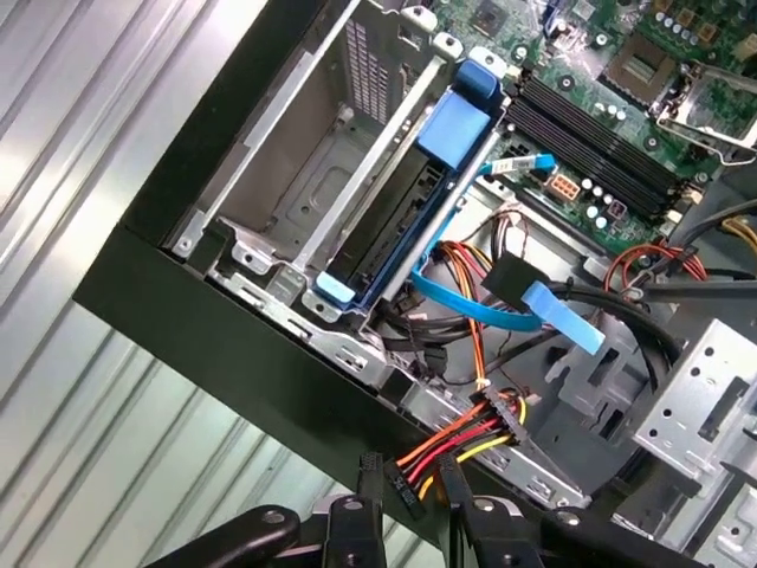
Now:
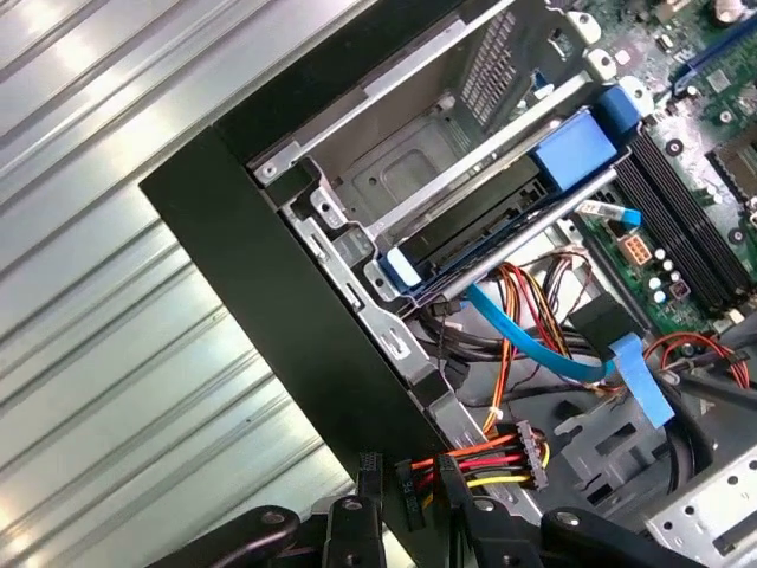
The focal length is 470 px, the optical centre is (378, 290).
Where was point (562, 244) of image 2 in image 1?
[497, 205]
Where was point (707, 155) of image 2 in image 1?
[599, 79]
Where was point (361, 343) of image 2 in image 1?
[319, 369]
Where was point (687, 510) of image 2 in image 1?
[665, 413]
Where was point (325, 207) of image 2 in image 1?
[249, 258]
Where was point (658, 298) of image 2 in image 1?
[600, 224]
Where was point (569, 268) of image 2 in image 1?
[510, 225]
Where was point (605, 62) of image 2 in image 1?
[450, 42]
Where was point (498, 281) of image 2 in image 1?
[446, 261]
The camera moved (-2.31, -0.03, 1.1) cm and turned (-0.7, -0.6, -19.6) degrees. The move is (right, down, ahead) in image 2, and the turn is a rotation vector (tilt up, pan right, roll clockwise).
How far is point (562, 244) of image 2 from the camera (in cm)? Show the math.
Match in image 1: (497, 205)
Lens distortion: small
Without the rotation = (497, 205) rotated by (0.7, 0.6, 19.6) degrees = (525, 245)
Shift in x = 525 − 562 = -37 px
Pixels from centre = 525 − 378 = 147 px
Depth = (focal length × move right − pixels from centre × move ahead) ÷ shift = (470 × (-2.31) − 147 × 1.1) ÷ (-37) = (-1085.7 − 161.7) ÷ (-37) = -1247.4 ÷ (-37) = 33.7 cm
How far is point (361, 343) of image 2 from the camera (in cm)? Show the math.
Match in image 1: (319, 369)
Lens distortion: small
Without the rotation = (319, 369) rotated by (0.7, 0.6, 19.6) degrees = (302, 340)
Shift in x = 302 − 361 = -59 px
Pixels from centre = 302 − 378 = -76 px
Depth = (focal length × move right − pixels from centre × move ahead) ÷ shift = (470 × (-2.31) − (-76) × 1.1) ÷ (-59) = (-1085.7 − (-83.6)) ÷ (-59) = -1002.1 ÷ (-59) = 17.0 cm
